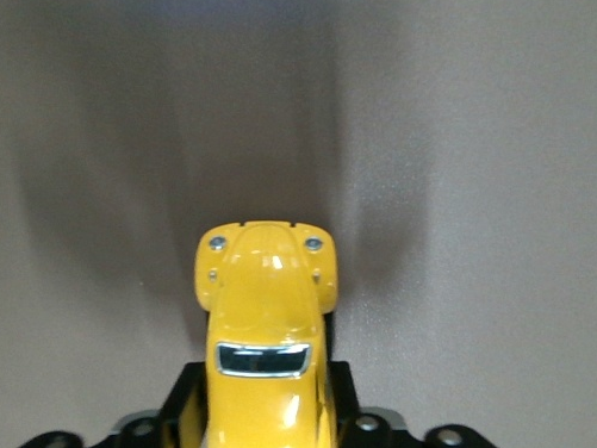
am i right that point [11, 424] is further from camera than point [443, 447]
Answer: Yes.
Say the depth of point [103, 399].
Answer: 17.5 centimeters.
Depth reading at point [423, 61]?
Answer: 14.2 centimeters.
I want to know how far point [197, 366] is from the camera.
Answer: 15.7 centimeters.
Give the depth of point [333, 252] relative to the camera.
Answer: 15.1 centimeters.
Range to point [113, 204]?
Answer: 15.5 centimeters.
